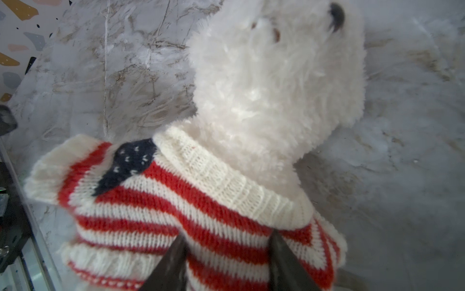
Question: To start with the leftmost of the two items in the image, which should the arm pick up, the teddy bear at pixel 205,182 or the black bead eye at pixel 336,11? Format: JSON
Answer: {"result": "the teddy bear"}

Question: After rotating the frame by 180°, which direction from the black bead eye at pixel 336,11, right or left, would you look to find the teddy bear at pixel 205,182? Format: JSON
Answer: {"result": "right"}

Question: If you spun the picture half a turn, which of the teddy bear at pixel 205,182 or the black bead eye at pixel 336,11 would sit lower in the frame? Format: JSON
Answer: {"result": "the black bead eye"}

